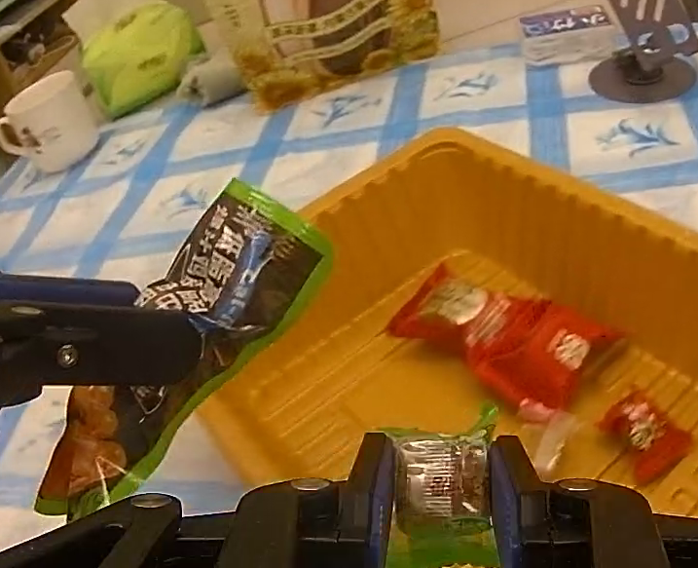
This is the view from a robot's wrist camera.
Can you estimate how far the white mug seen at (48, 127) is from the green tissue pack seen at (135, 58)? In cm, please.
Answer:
13.3
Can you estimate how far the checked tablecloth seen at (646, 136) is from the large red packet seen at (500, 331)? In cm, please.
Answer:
22.2
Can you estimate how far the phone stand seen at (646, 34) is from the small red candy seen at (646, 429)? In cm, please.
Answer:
32.6
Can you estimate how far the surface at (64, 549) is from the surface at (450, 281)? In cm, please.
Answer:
30.8
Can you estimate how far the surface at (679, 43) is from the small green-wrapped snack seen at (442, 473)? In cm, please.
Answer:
46.8
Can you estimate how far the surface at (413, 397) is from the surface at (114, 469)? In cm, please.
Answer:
19.9
